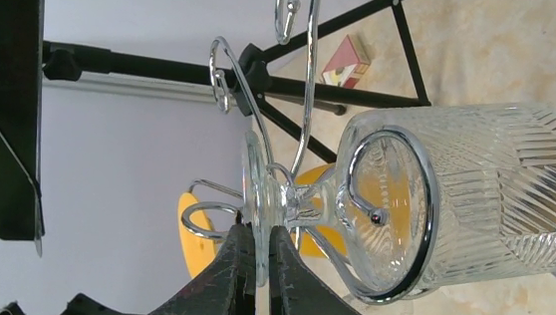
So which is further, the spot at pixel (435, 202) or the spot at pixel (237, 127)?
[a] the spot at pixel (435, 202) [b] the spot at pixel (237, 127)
b

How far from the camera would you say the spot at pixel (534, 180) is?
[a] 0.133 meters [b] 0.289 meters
a

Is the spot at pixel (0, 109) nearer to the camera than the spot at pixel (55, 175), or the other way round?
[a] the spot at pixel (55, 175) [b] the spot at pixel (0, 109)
b

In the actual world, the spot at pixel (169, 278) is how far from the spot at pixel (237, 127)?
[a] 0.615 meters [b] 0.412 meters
b

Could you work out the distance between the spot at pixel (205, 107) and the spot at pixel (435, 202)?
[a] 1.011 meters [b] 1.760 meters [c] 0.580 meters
a

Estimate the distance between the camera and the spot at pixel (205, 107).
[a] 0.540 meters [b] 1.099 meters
b

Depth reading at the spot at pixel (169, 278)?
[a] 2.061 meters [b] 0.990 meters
b

